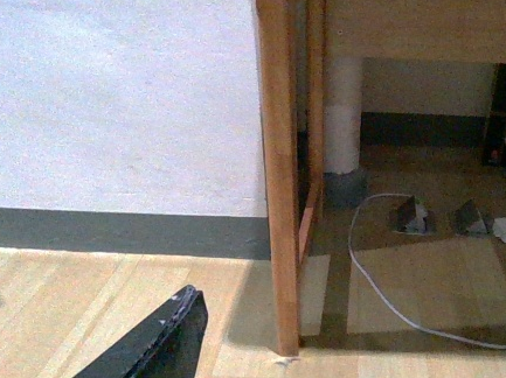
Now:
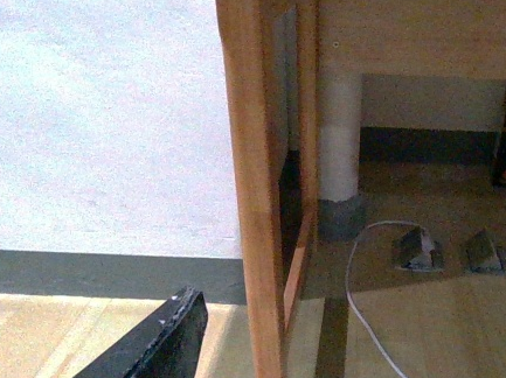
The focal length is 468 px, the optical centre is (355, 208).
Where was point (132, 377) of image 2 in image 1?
on the gripper
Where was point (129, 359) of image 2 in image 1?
on the gripper
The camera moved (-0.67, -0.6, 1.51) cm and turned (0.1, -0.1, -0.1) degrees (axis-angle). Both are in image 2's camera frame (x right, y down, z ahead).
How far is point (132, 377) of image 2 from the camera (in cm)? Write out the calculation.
In image 1: it moves with the camera, so can't triangulate
Estimated depth ≈ 7.4 cm
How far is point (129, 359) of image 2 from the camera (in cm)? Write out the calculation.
In image 1: it moves with the camera, so can't triangulate
Estimated depth ≈ 7.6 cm
